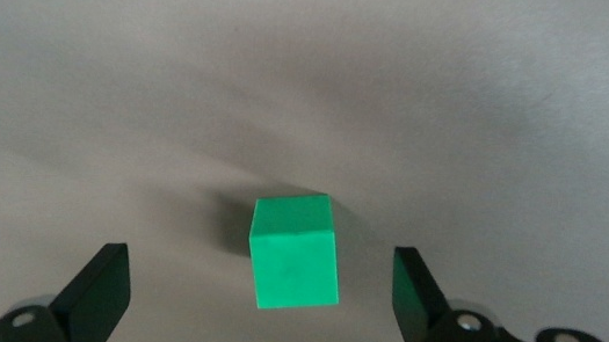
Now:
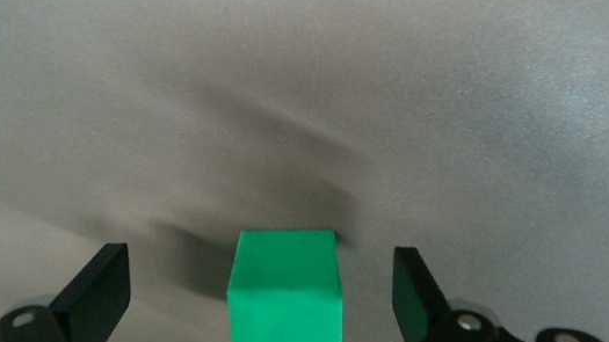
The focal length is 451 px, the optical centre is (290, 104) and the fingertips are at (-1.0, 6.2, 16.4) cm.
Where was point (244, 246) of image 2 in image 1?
[260, 210]
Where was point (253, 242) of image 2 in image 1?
[268, 207]
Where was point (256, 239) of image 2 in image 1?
[270, 204]
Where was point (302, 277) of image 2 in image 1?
[305, 227]
